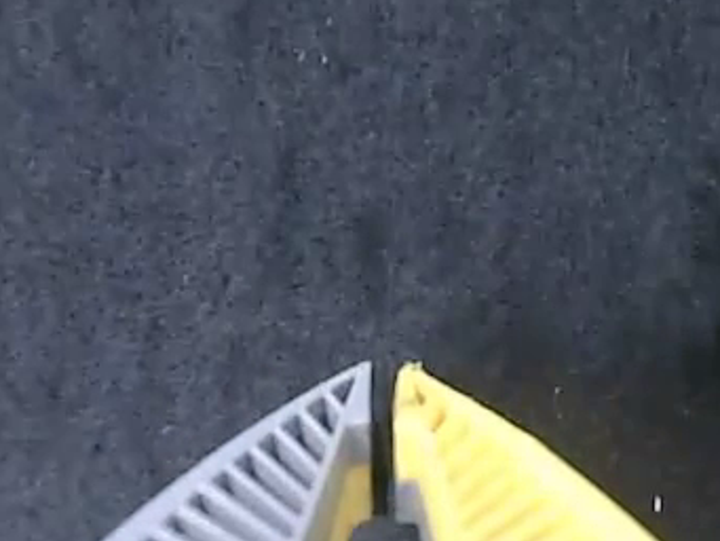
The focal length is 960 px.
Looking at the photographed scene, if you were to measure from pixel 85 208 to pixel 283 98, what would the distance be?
0.035 m

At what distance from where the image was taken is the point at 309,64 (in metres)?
0.144

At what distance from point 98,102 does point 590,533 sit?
0.098 m

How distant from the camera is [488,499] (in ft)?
0.346

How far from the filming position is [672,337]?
0.132m

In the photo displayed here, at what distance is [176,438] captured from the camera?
146mm

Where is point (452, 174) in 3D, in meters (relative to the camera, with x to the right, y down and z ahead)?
(0.014, -0.014, 0.139)

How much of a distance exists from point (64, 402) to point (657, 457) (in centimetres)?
8.8

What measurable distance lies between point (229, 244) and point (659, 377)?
0.066m

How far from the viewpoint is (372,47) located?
142 mm

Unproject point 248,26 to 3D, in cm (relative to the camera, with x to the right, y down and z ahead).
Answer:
(-1.7, -3.7, 14.6)

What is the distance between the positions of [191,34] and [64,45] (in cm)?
2.0

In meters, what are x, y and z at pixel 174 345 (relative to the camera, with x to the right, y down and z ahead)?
(-0.028, 0.011, 0.146)

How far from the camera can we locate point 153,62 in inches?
5.87

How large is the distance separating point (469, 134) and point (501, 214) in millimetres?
13

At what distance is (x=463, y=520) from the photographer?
10.4 cm

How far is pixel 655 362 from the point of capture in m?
0.132

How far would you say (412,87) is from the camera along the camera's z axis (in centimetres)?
14.1
